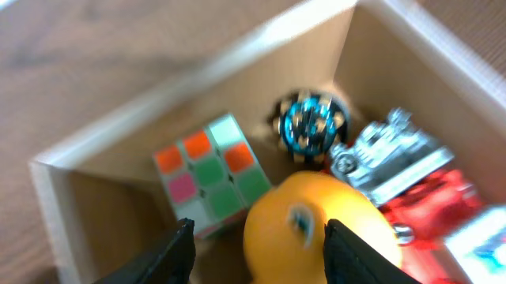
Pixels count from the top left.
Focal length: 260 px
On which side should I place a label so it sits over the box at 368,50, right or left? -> right
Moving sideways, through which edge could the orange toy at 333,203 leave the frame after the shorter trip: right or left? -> right
